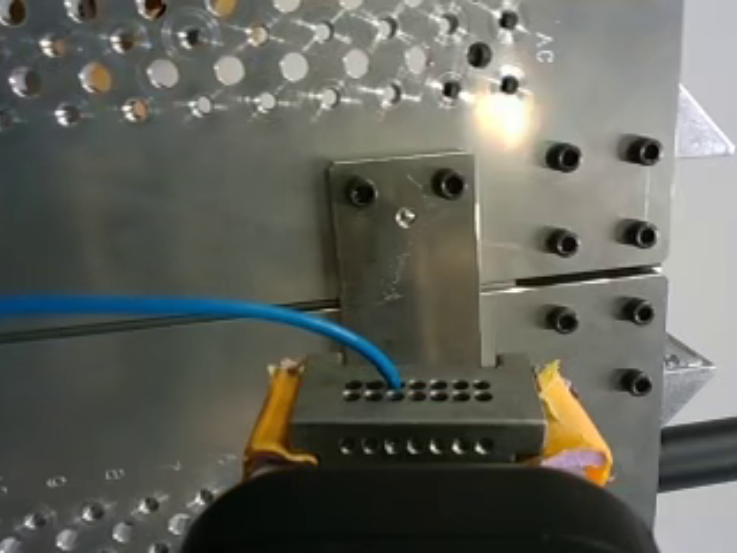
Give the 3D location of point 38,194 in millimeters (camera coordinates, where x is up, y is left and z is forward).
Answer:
(26, 103, 225)

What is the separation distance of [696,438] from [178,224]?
0.26 meters

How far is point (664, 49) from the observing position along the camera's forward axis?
0.24m

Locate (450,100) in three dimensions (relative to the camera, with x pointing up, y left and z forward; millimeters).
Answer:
(59, -27, 232)

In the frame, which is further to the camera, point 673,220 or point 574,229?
point 673,220

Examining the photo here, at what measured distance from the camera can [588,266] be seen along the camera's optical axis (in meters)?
0.25

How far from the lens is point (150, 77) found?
0.22 meters

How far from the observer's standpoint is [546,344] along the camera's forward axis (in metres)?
0.26

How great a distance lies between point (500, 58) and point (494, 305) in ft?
0.28

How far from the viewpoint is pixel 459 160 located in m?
0.23

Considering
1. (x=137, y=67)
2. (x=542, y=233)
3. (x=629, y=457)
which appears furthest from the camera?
(x=629, y=457)

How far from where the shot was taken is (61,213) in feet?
0.75

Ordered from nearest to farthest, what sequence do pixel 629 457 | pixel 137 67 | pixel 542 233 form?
pixel 137 67, pixel 542 233, pixel 629 457

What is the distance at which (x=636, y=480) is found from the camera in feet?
0.93

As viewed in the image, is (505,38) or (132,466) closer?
(505,38)

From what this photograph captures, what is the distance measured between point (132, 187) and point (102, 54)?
0.04 meters

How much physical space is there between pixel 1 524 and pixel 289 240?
147 millimetres

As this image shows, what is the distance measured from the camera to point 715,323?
0.999 feet

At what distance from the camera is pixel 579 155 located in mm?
237

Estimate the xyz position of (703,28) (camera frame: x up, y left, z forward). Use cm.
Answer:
(9.2, -12.5, 25.7)

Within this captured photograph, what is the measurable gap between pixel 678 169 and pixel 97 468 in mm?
248

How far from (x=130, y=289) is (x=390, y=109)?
10.5 cm
